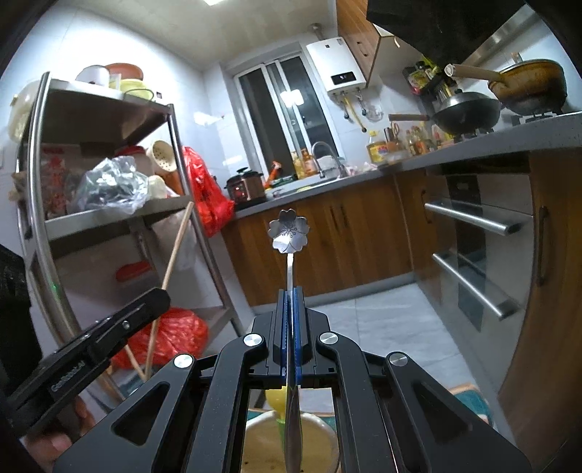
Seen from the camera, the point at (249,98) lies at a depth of 192 cm.
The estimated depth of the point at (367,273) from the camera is 140 cm.
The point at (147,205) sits 51 cm from the camera.
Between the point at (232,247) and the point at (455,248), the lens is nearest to the point at (455,248).
